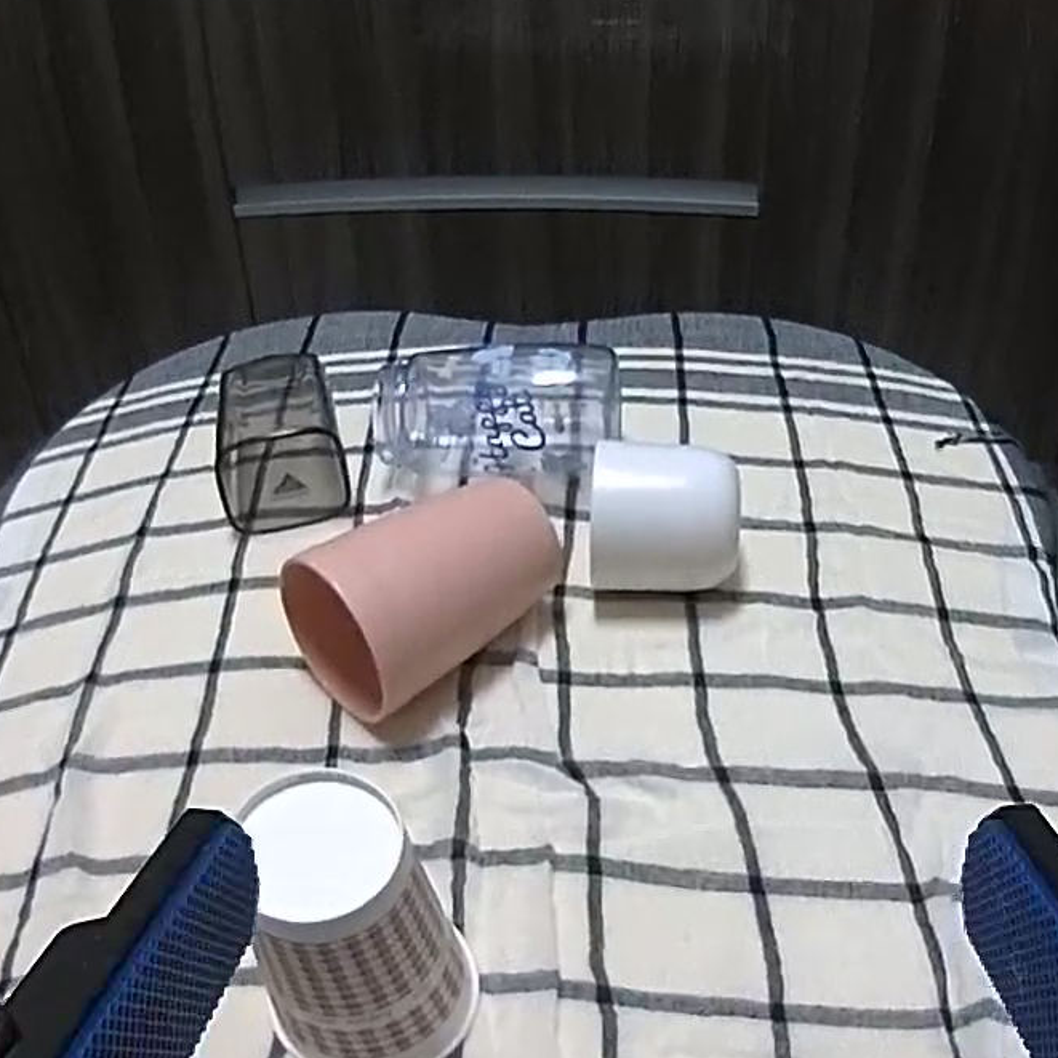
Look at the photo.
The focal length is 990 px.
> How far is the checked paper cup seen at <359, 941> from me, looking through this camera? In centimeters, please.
23.5 cm
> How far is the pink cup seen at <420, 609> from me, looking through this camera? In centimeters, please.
36.7 cm
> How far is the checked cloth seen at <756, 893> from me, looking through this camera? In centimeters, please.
33.3 cm
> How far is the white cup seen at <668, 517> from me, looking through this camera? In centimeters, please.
41.2 cm
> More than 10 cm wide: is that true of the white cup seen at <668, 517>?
No
